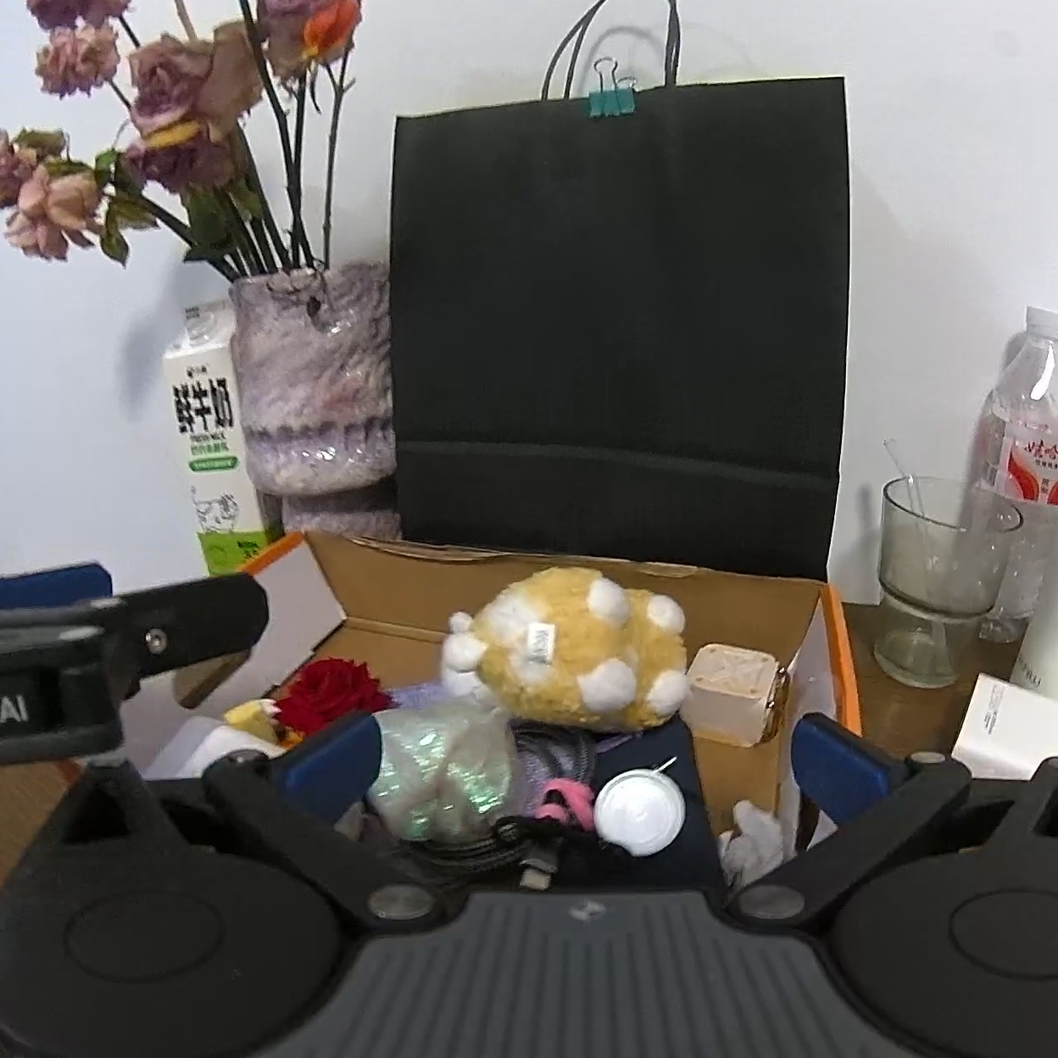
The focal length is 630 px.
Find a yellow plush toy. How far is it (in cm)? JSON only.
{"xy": [570, 646], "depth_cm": 20.2}
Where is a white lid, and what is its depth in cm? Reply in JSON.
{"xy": [641, 807], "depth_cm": 20.5}
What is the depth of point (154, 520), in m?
0.634
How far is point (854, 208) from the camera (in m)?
0.332
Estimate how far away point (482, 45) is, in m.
0.333
